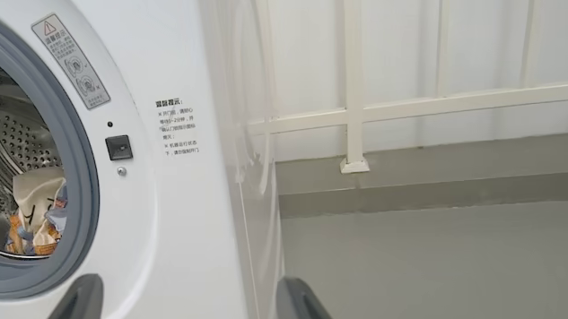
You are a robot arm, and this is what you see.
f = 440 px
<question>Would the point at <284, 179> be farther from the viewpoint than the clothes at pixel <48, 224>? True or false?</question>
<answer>true</answer>
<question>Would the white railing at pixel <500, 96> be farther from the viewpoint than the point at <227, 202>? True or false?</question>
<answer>true</answer>
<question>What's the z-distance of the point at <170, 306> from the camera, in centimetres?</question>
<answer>Maybe 40.7 centimetres.</answer>
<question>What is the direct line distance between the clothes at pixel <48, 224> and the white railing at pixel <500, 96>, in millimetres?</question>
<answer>Around 1013 millimetres, point to point.</answer>
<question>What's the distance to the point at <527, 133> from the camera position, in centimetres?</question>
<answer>The depth is 128.1 centimetres.</answer>
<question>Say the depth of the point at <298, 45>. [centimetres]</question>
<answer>Depth: 111.0 centimetres.</answer>
